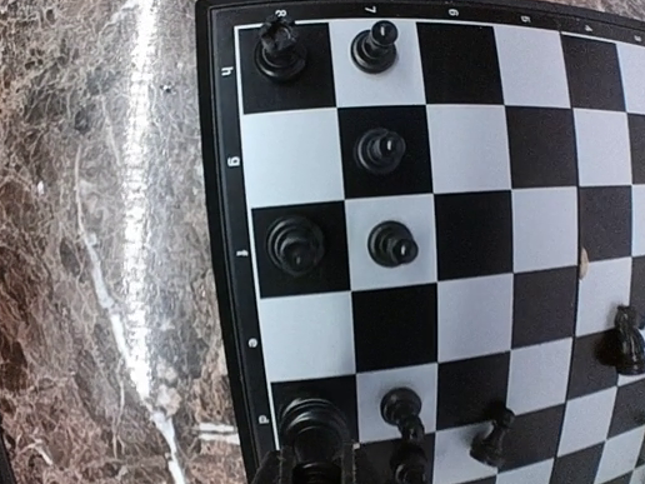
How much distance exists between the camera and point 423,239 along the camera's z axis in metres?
0.148

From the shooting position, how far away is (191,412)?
167 mm

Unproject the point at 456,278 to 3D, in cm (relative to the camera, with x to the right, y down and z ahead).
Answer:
(4.9, 1.3, 15.1)

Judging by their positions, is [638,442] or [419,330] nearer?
[419,330]

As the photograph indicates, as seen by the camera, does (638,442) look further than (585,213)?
Yes

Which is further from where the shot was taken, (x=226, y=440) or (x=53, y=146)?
(x=226, y=440)

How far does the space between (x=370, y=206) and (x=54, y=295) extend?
134 millimetres

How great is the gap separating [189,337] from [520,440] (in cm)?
15.0

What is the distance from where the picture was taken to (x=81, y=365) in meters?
0.161

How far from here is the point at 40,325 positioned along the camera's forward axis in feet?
0.515

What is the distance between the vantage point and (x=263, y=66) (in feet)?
0.429

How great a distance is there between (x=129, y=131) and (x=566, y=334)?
0.195m

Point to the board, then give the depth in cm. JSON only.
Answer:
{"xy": [526, 111], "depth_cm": 14.5}

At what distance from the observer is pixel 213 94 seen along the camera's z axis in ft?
0.448

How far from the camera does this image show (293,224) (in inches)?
5.37

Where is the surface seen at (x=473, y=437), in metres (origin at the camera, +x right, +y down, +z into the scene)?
(0.064, 0.082, 0.160)

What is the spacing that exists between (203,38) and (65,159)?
7.4cm

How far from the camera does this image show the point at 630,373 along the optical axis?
0.149 meters
